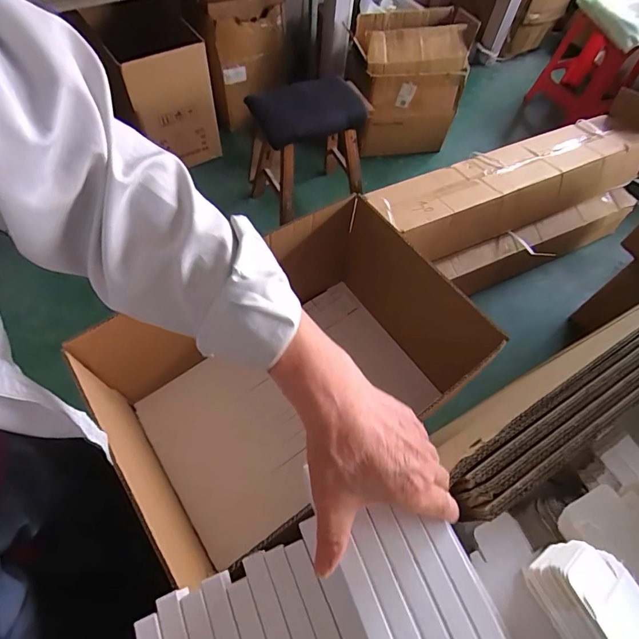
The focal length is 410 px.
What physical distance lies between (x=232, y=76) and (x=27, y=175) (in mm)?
1606

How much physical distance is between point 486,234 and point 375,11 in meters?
0.974

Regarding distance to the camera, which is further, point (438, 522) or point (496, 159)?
point (496, 159)

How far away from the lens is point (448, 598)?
12.13 inches

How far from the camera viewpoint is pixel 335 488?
0.944ft

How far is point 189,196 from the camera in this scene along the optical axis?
0.937ft

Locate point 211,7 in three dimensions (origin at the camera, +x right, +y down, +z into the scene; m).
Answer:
(-0.369, -1.068, 1.387)

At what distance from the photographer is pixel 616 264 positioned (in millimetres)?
1403

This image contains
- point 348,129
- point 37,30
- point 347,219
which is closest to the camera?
point 37,30

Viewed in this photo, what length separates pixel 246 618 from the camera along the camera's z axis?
1.111 feet

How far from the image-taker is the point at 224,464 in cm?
83.3

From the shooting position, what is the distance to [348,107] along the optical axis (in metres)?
1.221

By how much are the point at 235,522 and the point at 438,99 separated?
144.8 cm

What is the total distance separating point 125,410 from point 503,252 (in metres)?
1.162

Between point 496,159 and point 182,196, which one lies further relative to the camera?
point 496,159

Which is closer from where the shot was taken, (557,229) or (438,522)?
(438,522)

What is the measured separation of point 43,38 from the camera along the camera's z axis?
213 mm

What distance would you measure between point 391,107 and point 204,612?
1590mm

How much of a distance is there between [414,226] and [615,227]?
0.839 metres

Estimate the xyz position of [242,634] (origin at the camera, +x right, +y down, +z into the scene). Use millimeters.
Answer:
(-64, 259, 334)

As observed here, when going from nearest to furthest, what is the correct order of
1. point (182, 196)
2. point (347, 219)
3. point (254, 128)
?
point (182, 196), point (347, 219), point (254, 128)

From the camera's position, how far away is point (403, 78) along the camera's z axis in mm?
1403

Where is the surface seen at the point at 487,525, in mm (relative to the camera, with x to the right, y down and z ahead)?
(165, 202, 397)
